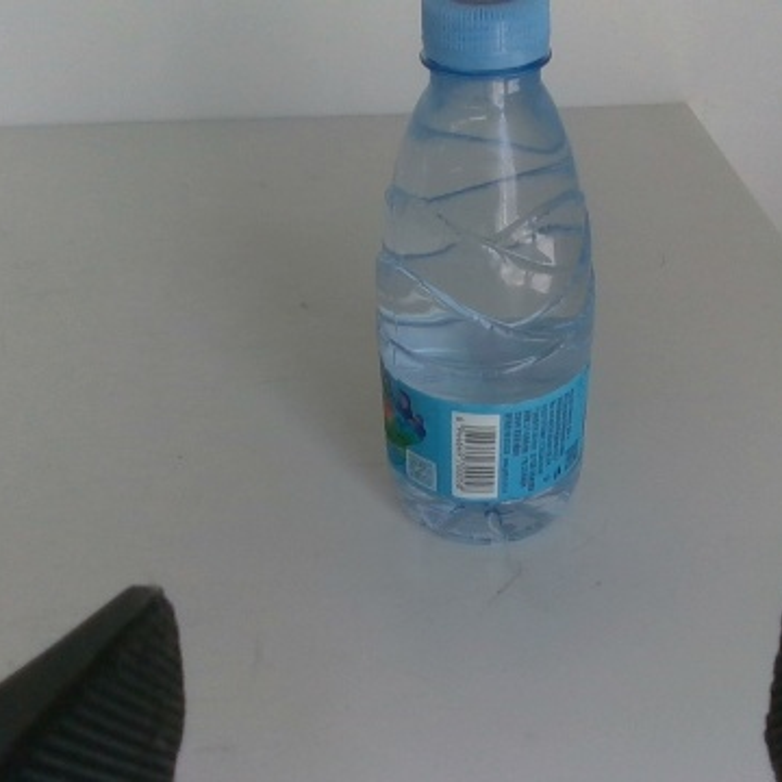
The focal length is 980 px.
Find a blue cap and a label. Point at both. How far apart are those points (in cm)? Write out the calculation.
Blue cap: pixel (509, 35), depth ≈ 23.1 cm
Label: pixel (476, 452), depth ≈ 28.8 cm
Difference across the image ≈ 10.2 cm
Depth difference = 28.8 − 23.1 = 5.7 cm
Distance = √(difference across the image² + depth difference²) = √(10.2² + 5.7²) = 11.7 cm
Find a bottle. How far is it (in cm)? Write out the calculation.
Location: (485, 272)
Edge pixels: (376, 271), (591, 271)
Size in pixels = 591 − 376 = 215 px
Actual size ≈ 6.1 cm
Distance = focal length × actual size ÷ size in pixels = 980 × 6.1 ÷ 215 = 27.8 cm
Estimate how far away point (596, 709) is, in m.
0.274
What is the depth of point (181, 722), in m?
0.118
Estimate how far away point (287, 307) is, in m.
0.440
